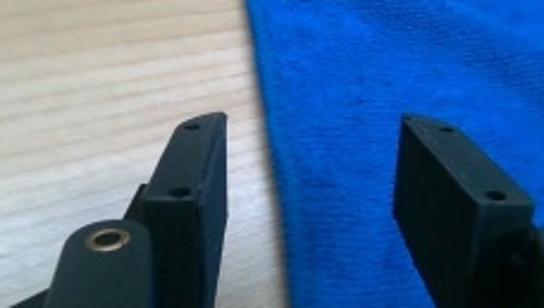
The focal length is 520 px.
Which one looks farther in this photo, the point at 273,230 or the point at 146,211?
the point at 273,230

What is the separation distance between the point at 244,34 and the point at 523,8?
0.401 ft

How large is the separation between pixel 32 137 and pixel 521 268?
120 millimetres

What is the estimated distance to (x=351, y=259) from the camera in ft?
0.46

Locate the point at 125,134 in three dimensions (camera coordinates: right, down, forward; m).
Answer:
(-0.041, -0.005, 0.145)

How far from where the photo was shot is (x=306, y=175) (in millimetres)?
148

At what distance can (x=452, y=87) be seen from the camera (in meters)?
0.18

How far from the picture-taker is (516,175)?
162mm

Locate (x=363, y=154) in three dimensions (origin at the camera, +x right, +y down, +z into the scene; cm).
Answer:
(2.7, 0.0, 15.4)

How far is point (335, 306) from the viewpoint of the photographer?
13.2cm

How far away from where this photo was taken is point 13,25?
0.15m

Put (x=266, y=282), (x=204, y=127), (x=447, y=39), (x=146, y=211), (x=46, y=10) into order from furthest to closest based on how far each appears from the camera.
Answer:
(x=447, y=39) → (x=46, y=10) → (x=266, y=282) → (x=204, y=127) → (x=146, y=211)

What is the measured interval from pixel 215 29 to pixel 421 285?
103 millimetres

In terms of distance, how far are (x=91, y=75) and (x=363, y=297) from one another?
9.9cm

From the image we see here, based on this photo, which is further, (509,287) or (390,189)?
(390,189)

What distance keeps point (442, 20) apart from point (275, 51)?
7.0cm

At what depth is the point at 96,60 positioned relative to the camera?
0.15 meters

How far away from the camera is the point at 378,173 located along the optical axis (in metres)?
0.15

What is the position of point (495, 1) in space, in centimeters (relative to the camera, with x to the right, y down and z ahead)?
(9.2, -6.3, 21.2)

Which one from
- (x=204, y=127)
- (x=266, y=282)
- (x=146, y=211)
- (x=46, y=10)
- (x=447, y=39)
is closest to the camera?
(x=146, y=211)

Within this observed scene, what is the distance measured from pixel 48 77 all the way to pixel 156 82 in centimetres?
3.1

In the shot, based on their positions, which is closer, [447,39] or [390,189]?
[390,189]

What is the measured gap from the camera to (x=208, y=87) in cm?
16.1
